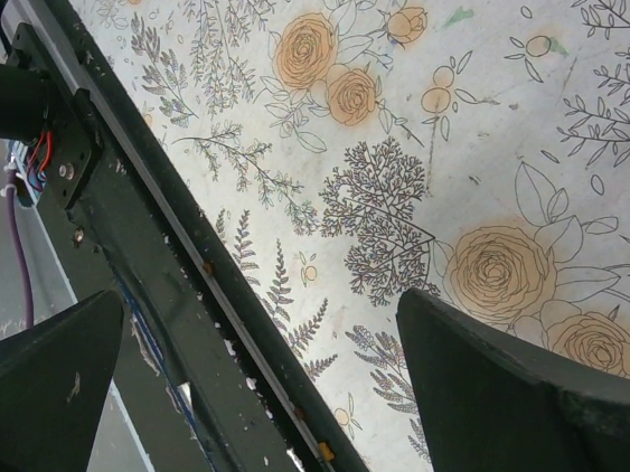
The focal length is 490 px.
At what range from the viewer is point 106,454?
361 mm

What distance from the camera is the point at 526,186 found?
7.71 inches

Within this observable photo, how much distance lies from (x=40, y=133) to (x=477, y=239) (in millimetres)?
372

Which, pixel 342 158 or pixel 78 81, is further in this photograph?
pixel 78 81

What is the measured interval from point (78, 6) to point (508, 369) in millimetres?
442

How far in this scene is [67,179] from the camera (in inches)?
15.14

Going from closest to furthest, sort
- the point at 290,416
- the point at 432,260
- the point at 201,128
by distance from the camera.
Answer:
1. the point at 432,260
2. the point at 290,416
3. the point at 201,128

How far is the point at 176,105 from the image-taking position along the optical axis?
316 millimetres

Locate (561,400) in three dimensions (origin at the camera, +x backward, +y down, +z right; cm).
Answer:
(-7.3, 2.4, 3.5)

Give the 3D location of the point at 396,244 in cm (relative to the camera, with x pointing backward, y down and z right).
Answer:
(-22.7, 0.4, 3.7)

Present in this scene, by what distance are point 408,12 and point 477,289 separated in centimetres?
12.6

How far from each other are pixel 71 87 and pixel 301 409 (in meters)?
0.330

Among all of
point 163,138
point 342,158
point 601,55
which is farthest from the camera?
point 163,138

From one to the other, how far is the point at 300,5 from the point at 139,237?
18.9 centimetres

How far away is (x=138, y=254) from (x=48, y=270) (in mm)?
139

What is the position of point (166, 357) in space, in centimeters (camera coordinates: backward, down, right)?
(-32.0, 8.3, -10.2)

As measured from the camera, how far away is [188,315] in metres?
0.308

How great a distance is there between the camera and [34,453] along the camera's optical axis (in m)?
0.087

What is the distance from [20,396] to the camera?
8.2cm

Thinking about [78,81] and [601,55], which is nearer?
[601,55]

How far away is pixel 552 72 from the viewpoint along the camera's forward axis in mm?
191

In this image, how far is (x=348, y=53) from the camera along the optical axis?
24.1 cm

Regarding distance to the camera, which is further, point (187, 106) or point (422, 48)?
point (187, 106)
